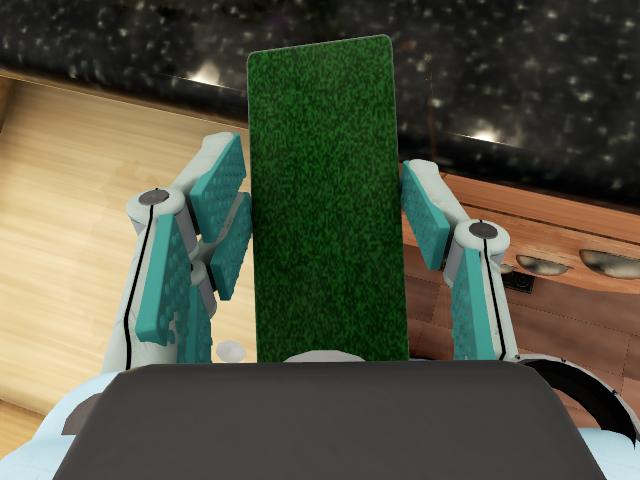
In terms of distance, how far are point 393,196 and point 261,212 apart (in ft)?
0.188

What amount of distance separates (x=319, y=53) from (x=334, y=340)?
12.4 centimetres

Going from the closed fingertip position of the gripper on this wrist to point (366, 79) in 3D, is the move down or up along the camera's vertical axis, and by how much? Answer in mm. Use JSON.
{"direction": "up", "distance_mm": 53}

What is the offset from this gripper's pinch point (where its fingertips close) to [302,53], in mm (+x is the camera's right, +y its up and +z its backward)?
(-9, 67, -17)

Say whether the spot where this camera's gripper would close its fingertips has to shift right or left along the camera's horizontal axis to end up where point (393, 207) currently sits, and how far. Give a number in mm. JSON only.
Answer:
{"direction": "right", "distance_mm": 29}

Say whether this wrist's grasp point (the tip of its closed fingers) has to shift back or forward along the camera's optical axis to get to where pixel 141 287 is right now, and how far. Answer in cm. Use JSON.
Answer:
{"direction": "back", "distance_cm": 6.7}

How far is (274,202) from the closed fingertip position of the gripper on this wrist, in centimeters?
2.7

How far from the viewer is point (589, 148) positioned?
19.2 cm

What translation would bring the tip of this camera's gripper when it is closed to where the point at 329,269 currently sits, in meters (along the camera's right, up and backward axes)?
(0.002, -0.028, -0.012)

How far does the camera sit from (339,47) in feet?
0.482

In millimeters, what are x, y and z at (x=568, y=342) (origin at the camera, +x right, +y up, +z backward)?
(749, -309, -1021)

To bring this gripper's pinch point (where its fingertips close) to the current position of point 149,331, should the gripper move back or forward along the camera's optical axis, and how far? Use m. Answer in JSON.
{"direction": "back", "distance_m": 0.074}

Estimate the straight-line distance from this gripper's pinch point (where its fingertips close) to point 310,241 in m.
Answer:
0.021

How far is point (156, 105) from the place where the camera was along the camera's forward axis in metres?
0.242

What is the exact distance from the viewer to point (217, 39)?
8.74 inches

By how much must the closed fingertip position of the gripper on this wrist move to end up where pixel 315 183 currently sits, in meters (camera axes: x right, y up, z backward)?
(-0.004, 0.009, -0.014)

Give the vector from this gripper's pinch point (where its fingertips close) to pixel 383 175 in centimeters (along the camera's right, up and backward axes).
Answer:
(2.5, 1.2, -1.0)

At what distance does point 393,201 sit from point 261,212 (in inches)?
2.24

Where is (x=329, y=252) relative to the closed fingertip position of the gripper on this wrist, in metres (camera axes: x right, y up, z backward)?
(0.002, -0.021, -0.012)

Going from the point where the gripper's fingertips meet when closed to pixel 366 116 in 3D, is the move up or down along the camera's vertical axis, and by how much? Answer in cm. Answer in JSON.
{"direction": "up", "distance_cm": 3.7}
